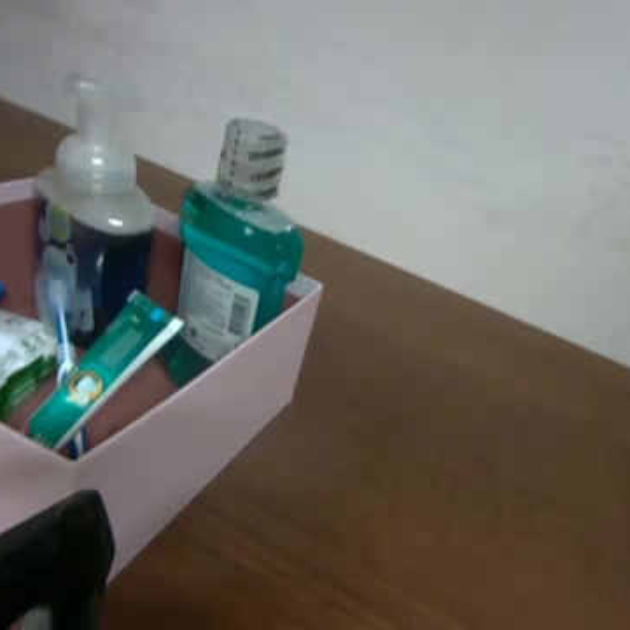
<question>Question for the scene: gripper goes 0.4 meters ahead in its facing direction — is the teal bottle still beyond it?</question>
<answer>Nope</answer>
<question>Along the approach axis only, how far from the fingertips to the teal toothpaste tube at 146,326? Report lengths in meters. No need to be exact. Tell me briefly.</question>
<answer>Close to 0.22 meters.</answer>
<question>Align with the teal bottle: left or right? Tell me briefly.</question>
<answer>Left, as far as I can tell.</answer>
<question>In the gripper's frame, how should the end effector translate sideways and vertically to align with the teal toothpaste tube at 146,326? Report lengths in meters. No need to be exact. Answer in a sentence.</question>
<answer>Move the gripper 0.14 meters left and 0.07 meters down.</answer>
